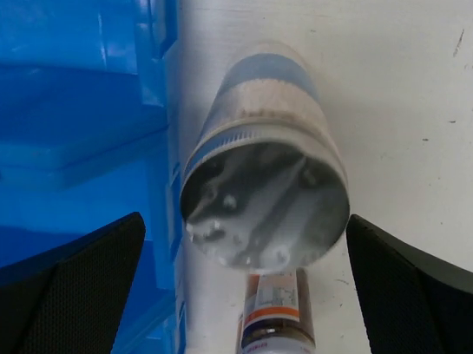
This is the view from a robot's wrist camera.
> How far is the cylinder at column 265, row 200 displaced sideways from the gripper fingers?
8 millimetres to the right
